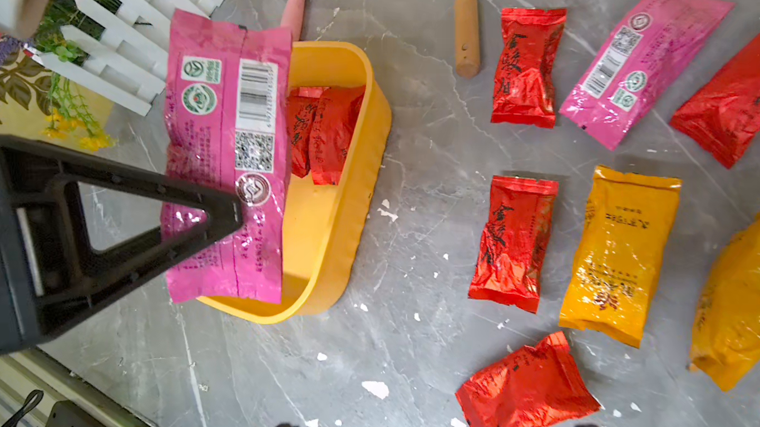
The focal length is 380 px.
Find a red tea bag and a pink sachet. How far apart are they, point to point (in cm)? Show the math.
Red tea bag: pixel (513, 246), depth ≈ 28.4 cm
Pink sachet: pixel (657, 40), depth ≈ 27.4 cm
Difference in the image plane ≈ 17.5 cm
Depth difference = 28.4 - 27.4 = 1.0 cm
Straight-line distance = sqrt(difference in the image plane^2 + depth difference^2) = sqrt(17.5^2 + 1.0^2) = 17.5 cm
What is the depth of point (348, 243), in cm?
34.3
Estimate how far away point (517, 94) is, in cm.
31.7
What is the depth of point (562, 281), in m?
0.298
